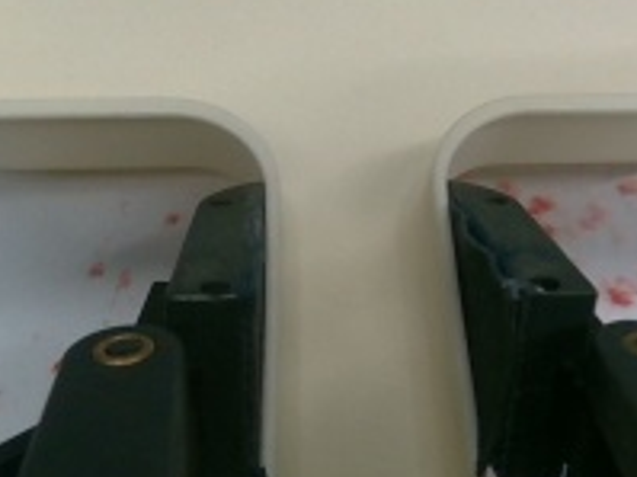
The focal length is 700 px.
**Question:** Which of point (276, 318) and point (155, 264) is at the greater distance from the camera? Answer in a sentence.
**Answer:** Ranking point (276, 318) and point (155, 264) by depth, the farther comes out as point (155, 264).

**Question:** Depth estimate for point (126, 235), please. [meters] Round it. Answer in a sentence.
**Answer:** From where the picture was taken, point (126, 235) is about 0.13 metres away.

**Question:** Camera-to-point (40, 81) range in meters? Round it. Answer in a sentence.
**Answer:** As far as I can tell, point (40, 81) is 0.13 metres from the camera.

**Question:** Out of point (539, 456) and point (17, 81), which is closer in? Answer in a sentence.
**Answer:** Of point (539, 456) and point (17, 81), nearest the camera position is point (539, 456).

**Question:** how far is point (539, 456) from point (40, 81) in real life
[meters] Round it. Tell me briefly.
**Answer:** The estimated distance from point (539, 456) to point (40, 81) is 0.11 metres.

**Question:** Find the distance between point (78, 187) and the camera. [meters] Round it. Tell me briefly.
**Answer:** Point (78, 187) appears at a camera distance of 0.13 metres.

